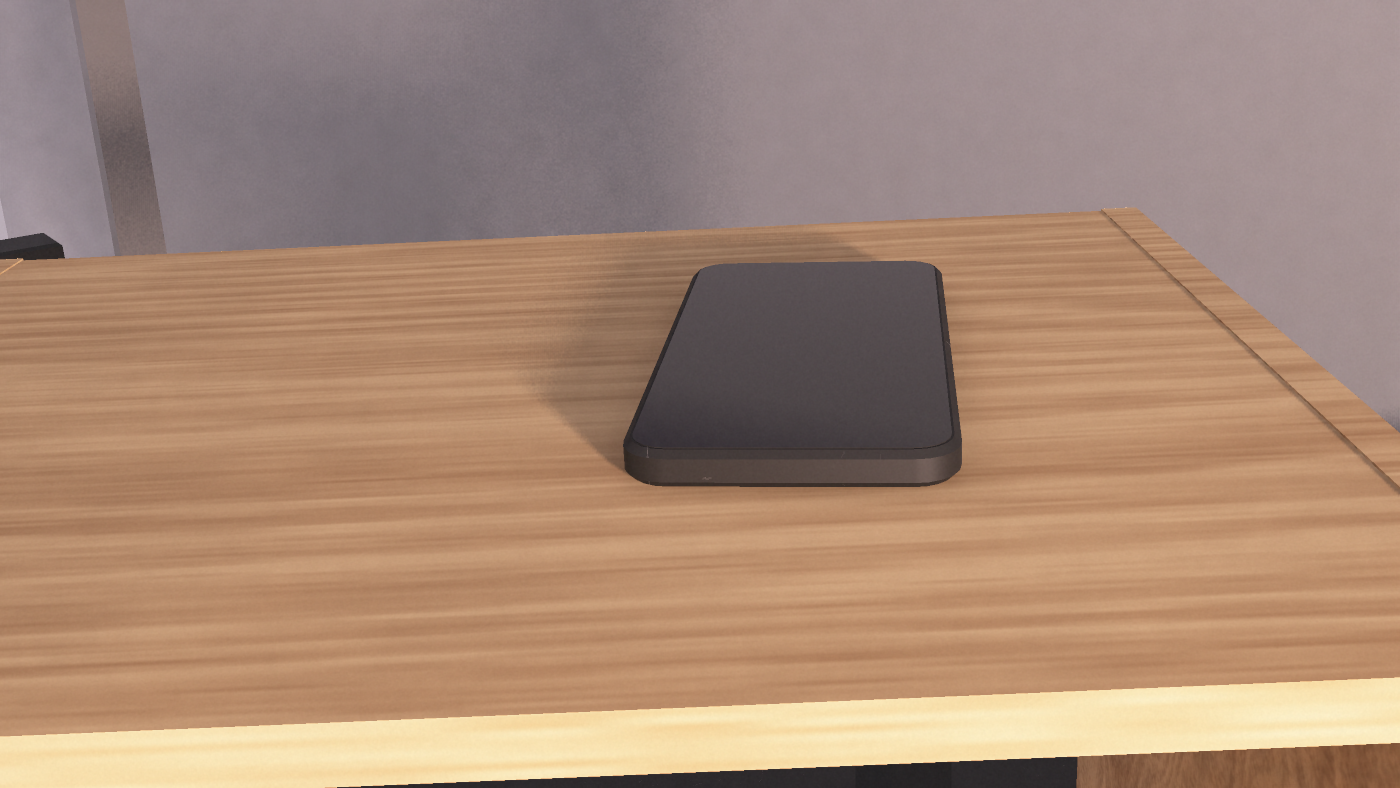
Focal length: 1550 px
Q1. Does the phone at (802,380) or the spot at pixel (1163,709) sit farther from the camera?
[a] the phone at (802,380)
[b] the spot at pixel (1163,709)
A1. a

Q2. Does the spot at pixel (271,510) or the spot at pixel (628,167) sit farther from the camera?
[a] the spot at pixel (271,510)
[b] the spot at pixel (628,167)
A2. b

Q3. Does the spot at pixel (261,287) or the spot at pixel (1225,672) sit farther from the camera?
[a] the spot at pixel (1225,672)
[b] the spot at pixel (261,287)
A3. b

Q4. The spot at pixel (1328,254) is how far from the camera?
[a] 580 centimetres
[b] 265 centimetres
A4. b

Q5. what is distance of the spot at pixel (1116,46) to the camera
[a] 178 centimetres
[b] 274 centimetres
[c] 116 centimetres
[d] 76 centimetres
A5. b

Q6. Measure the spot at pixel (271,510) to the phone at (802,380), straight line.
[a] 12 centimetres
[b] 38 centimetres
[c] 17 centimetres
[d] 25 centimetres
A6. a

